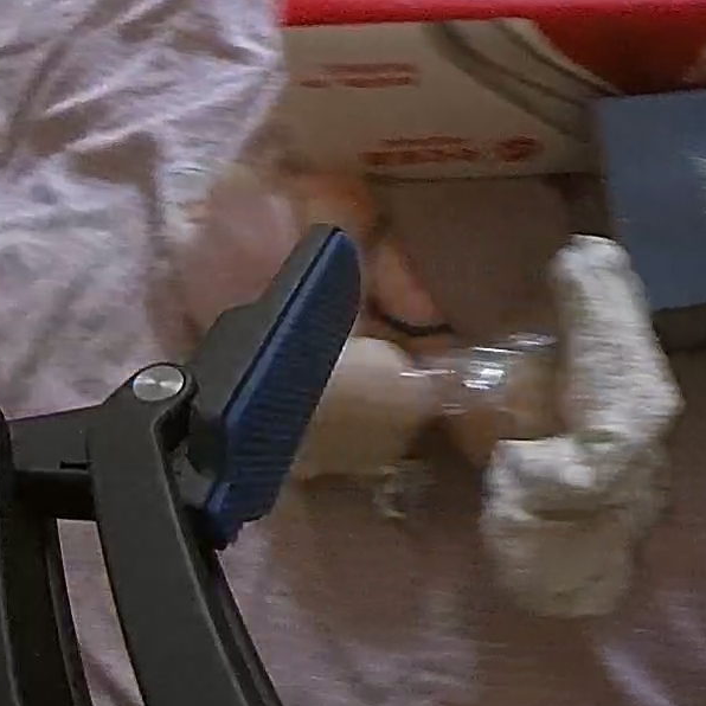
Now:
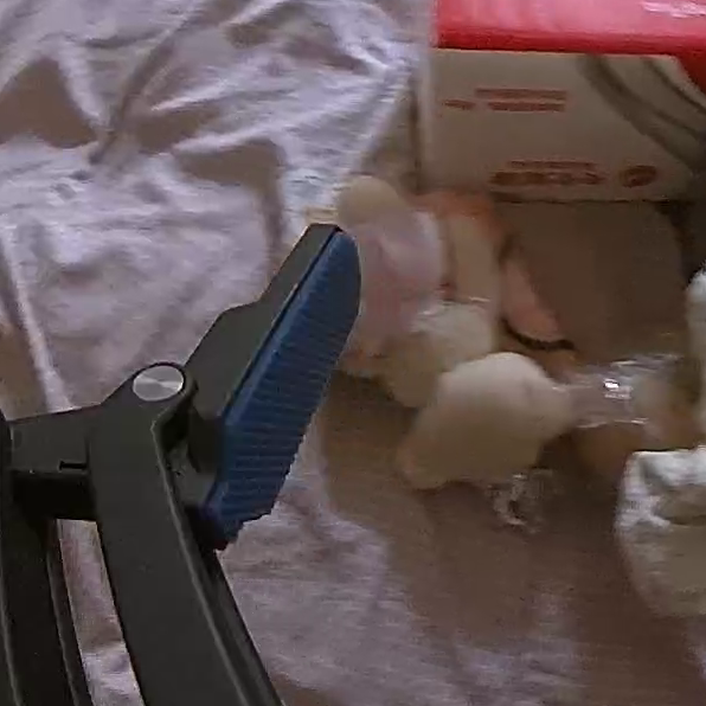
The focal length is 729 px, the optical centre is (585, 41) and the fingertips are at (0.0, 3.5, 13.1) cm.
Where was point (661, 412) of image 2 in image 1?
[533, 398]
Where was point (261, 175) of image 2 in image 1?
[142, 170]
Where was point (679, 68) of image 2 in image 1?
[536, 30]
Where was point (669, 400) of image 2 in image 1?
[543, 385]
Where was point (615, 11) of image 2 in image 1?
out of view
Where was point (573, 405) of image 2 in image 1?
[431, 392]
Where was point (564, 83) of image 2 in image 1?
[413, 54]
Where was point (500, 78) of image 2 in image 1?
[347, 53]
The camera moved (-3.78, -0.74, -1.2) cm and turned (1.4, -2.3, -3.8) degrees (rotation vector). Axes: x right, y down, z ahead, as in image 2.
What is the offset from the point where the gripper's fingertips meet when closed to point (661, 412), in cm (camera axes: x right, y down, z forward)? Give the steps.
In image 1: (533, 398)
Lens distortion: too large to triangulate
Depth by eye ≈ 19.8 cm
Right of the camera ≈ 2.3 cm
Down from the camera ≈ 11.2 cm
From the fingertips = (right, down, depth) - fingertips = (2.3, 11.2, 19.8) - (0.0, 3.5, 13.1) = (2.3, 7.7, 6.7) cm
Is that point where the fingertips would close? no
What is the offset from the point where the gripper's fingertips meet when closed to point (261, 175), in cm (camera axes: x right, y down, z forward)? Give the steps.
In image 1: (142, 170)
Lens distortion: too large to triangulate
Depth by eye ≈ 25.1 cm
Right of the camera ≈ -12.2 cm
Down from the camera ≈ 5.0 cm
From the fingertips = (right, down, depth) - fingertips = (-12.2, 5.0, 25.1) - (0.0, 3.5, 13.1) = (-12.2, 1.5, 12.0) cm
Is that point where the fingertips would close? no
